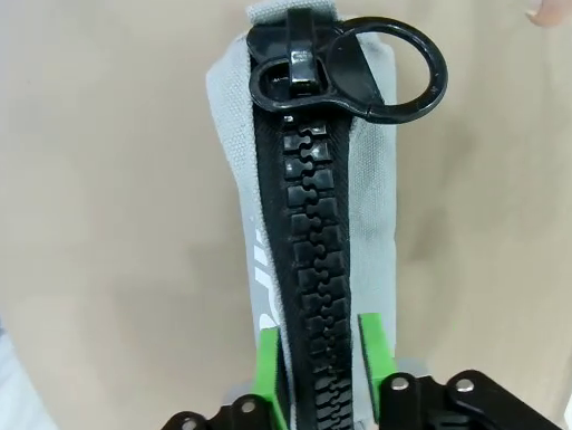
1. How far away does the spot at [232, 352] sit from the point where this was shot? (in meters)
It's about 0.243 meters away.
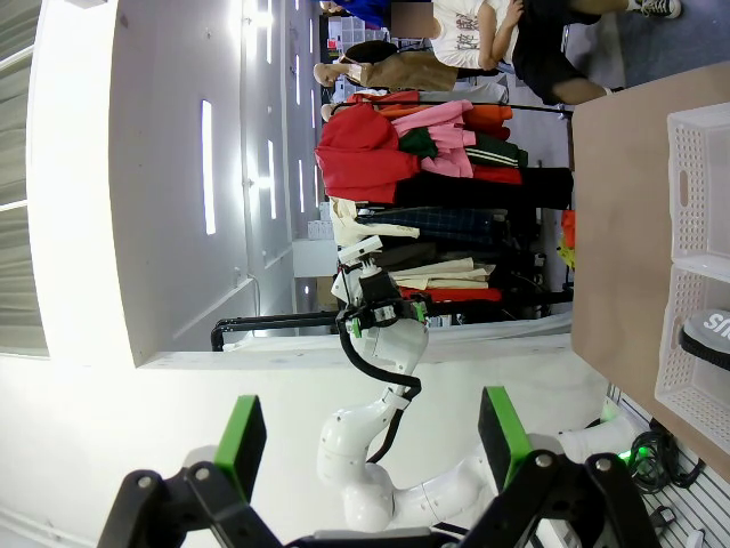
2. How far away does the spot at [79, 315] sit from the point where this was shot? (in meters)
It's about 1.797 meters away.
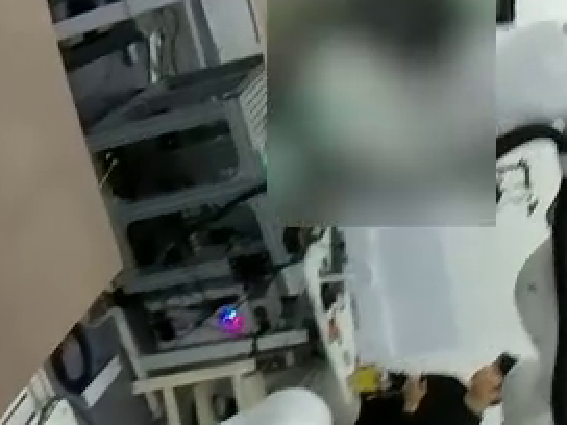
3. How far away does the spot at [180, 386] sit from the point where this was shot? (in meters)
It's about 2.946 meters away.
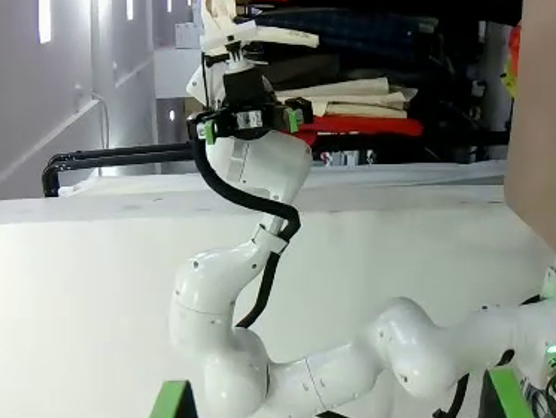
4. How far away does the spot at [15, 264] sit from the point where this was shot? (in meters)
It's about 1.915 meters away.
